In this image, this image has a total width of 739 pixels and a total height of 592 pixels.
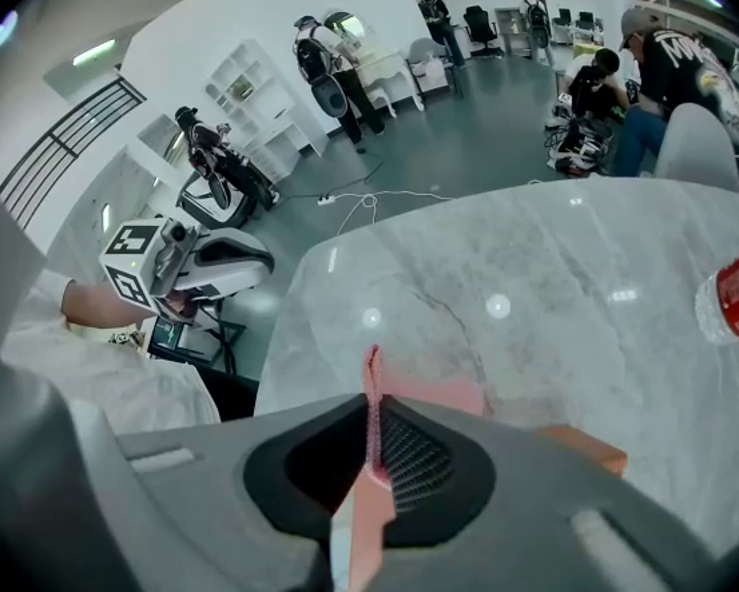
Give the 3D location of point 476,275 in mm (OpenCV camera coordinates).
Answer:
(102, -19, 178)

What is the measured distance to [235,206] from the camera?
2.539 meters

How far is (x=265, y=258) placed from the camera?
0.195 m

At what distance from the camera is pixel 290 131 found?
2.361 m

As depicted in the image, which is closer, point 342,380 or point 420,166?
point 342,380

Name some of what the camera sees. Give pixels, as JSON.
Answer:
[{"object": "cloth", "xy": [373, 384]}, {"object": "box", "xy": [583, 444]}]

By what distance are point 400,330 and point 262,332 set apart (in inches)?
63.90

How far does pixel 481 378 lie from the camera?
5.65 inches

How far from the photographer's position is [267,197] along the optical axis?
7.664 feet

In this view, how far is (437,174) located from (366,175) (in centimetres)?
67.5

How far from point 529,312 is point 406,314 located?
11.3cm

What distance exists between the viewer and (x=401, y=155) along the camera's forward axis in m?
1.592

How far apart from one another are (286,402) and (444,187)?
1.457m

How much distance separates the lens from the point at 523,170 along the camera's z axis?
98.7 cm

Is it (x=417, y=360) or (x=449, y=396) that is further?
(x=417, y=360)

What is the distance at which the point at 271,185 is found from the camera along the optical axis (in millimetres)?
2582

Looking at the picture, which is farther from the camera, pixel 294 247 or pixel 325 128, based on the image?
pixel 325 128

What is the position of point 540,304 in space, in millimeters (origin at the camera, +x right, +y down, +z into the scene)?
(146, 7, 141)
